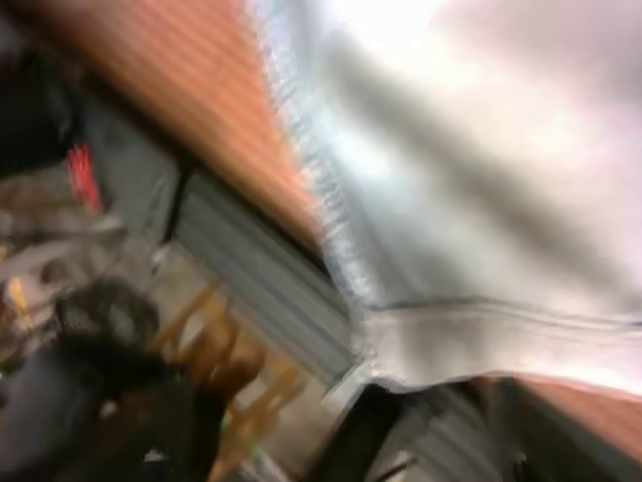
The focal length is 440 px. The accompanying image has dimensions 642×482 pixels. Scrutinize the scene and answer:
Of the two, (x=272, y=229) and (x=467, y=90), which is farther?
(x=272, y=229)

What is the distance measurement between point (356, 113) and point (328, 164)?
0.092ft

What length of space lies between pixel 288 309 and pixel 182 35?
0.153 m

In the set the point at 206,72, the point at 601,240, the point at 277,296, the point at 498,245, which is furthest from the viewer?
the point at 277,296

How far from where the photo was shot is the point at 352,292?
21.6 cm

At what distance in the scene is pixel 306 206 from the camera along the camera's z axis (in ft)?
0.729

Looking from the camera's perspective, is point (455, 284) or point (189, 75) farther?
point (189, 75)

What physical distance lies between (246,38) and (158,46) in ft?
0.202

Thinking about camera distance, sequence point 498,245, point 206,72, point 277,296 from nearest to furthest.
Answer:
1. point 498,245
2. point 206,72
3. point 277,296

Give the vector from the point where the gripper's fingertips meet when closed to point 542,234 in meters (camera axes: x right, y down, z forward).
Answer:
(0.082, -0.037, 0.069)

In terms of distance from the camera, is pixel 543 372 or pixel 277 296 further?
pixel 277 296

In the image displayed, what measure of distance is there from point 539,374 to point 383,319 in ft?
0.235

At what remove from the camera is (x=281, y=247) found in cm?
23.3

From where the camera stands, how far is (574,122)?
142mm

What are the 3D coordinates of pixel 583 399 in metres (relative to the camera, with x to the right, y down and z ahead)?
(0.114, 0.069, 0.182)

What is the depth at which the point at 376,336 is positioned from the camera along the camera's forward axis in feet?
0.671

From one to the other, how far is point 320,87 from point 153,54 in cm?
10.7

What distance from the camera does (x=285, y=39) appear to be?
0.189m

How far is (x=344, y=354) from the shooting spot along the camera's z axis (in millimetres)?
232

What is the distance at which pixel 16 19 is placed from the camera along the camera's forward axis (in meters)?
0.253

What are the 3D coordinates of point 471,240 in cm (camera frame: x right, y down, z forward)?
(6.4, 0.0, 18.1)

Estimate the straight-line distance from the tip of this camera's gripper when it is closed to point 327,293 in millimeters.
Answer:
134

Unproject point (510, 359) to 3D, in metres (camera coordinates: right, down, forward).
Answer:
(0.083, 0.052, 0.186)

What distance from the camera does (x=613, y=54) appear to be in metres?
0.129

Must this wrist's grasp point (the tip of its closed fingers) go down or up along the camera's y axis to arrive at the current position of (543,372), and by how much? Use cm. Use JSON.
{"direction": "down", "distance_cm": 2.2}

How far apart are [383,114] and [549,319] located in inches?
4.28

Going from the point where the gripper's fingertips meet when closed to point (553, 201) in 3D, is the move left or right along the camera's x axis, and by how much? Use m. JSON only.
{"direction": "right", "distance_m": 0.082}
